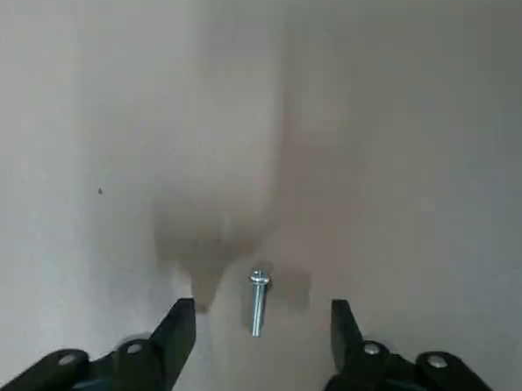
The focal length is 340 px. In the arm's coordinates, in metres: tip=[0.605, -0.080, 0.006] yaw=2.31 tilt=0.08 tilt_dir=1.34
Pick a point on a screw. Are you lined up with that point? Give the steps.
Screw: at (258, 302)
Going straight down, the gripper lands at: (264, 305)
Offset right in the image ≈ -0.003 m
Offset up in the image ≈ 0.001 m
Image right, in the arm's axes = (cos(yaw), sin(yaw)) = (cos(2.31), sin(2.31)) = (-0.674, 0.739)
Image up, in the arm's axes = (-sin(yaw), cos(yaw)) = (-0.739, -0.674)
Move = offset right × image right + offset up × image up = -0.003 × (-0.674, 0.739) + 0.001 × (-0.739, -0.674) = (0.001, -0.003) m
New position = tip + move = (0.605, -0.080) + (0.001, -0.003) = (0.606, -0.083) m
Distance to move = √(0.001² + (-0.003)²) = 0.003 m
Lined up (within 0.02 m)? 0.003 < 0.02, so yes
